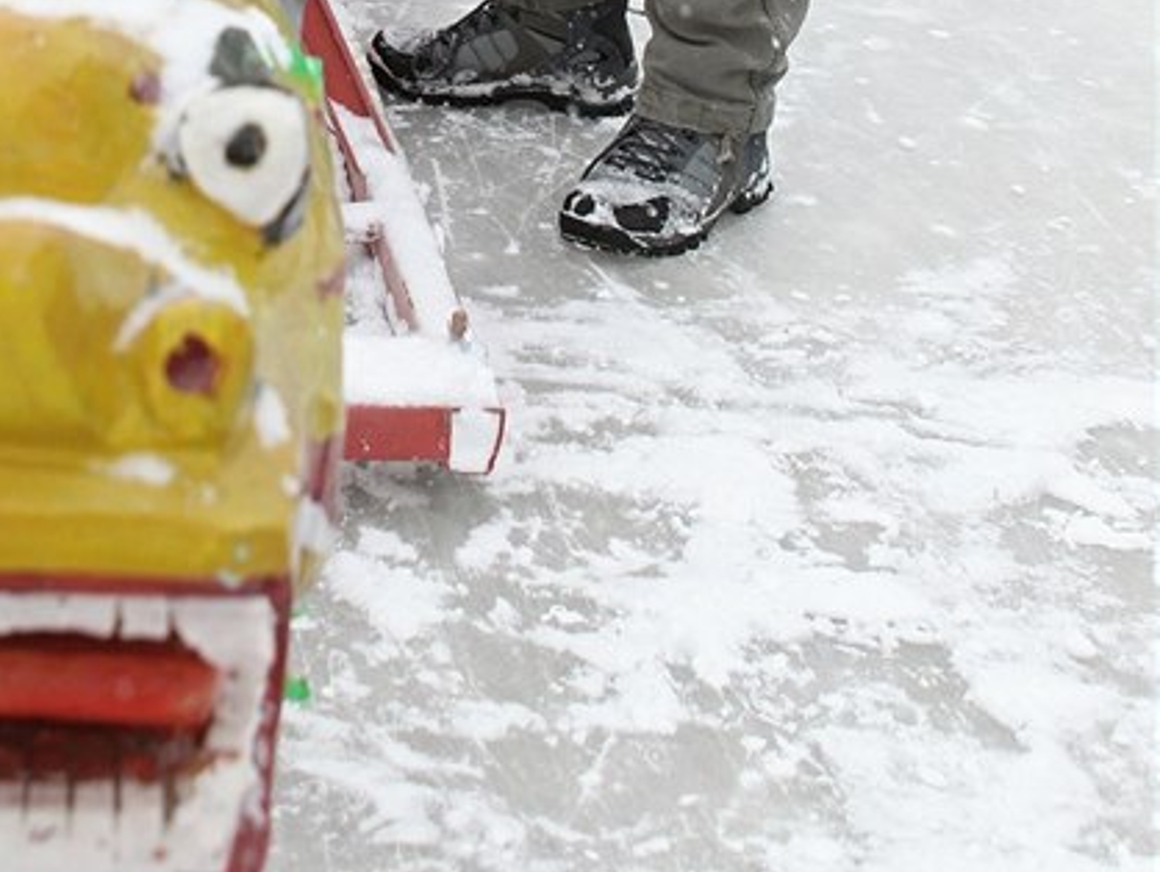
3D dist pixel 31,290 to the black boot located at 517,59 (meters) = 1.72
3D dist the red sled rail located at 398,292 to the trouser cuff located at 706,112 (meters) = 0.54
3D dist pixel 1111,109 to pixel 178,248 (meters) = 2.08
distant one of the red sled rail located at 398,292, the trouser cuff located at 706,112 = trouser cuff
the black boot located at 517,59 distance from viewpoint (meters) = 2.93
